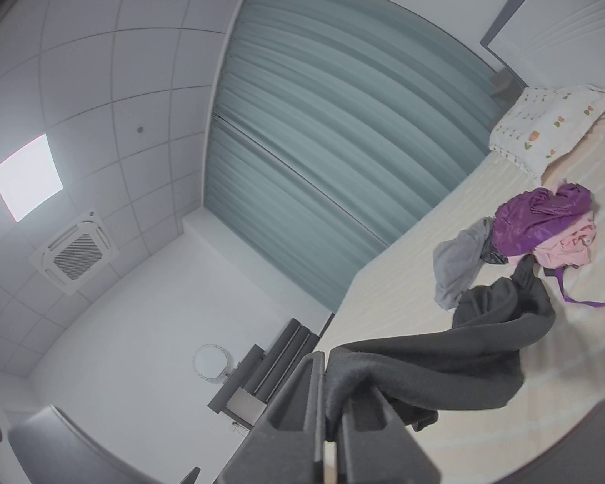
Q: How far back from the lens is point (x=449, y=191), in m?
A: 1.31 m
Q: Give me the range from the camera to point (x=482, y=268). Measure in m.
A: 0.46 m
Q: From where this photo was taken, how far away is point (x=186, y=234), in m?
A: 3.25 m
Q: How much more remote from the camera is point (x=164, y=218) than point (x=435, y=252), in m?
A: 2.10 m
